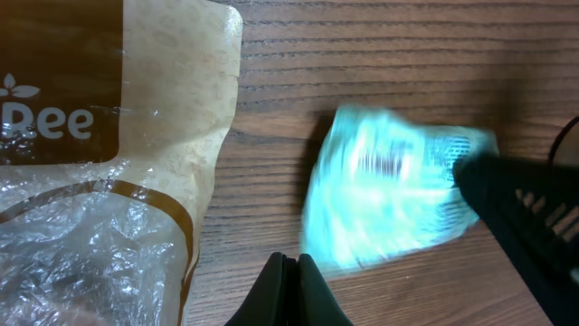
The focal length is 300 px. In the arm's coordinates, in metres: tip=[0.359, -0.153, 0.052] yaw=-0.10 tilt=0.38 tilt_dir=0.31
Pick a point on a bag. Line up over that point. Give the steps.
Bag: pixel (119, 73)
Going straight down, the gripper lands at: (248, 195)
Error right in the image ≈ -0.046 m
Error up in the image ≈ 0.059 m
Image right, in the arm's axes = (cos(yaw), sin(yaw)) = (cos(-0.10), sin(-0.10)) = (0.995, -0.100)
Image up, in the arm's axes = (-sin(yaw), cos(yaw)) = (0.100, 0.995)
Move = error right × image right + error up × image up = -0.046 × (0.995, -0.100) + 0.059 × (0.100, 0.995) = (-0.040, 0.063) m
Target = tip + move = (0.359, -0.153) + (-0.040, 0.063) = (0.319, -0.090) m
Distance to move = √((-0.040)² + 0.063²) = 0.075 m
Lined up to begin with (within 0.02 m)? 0.075 ≥ 0.02, so no
